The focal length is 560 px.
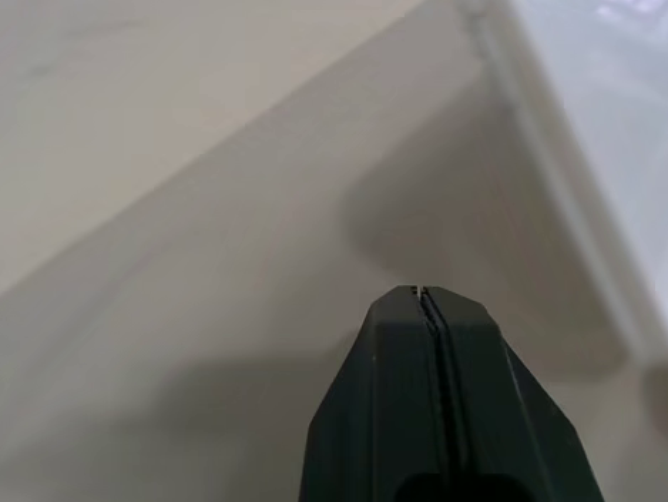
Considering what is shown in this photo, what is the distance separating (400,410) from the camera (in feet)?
0.203

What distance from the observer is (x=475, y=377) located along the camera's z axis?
2.57 inches

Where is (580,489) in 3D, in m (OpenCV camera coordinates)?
(0.026, 0.025, 0.056)

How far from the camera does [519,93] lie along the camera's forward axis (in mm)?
93

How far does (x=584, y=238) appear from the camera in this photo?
0.325ft

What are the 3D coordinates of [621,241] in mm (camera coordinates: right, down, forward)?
(52, -2, 97)

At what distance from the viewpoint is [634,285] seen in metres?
0.099

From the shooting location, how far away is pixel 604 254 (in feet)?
0.323

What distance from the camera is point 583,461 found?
0.059 metres

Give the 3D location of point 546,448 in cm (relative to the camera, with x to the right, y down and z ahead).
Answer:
(2.3, 2.2, 5.9)

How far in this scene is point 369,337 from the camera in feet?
0.243

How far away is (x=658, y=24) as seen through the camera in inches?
4.72
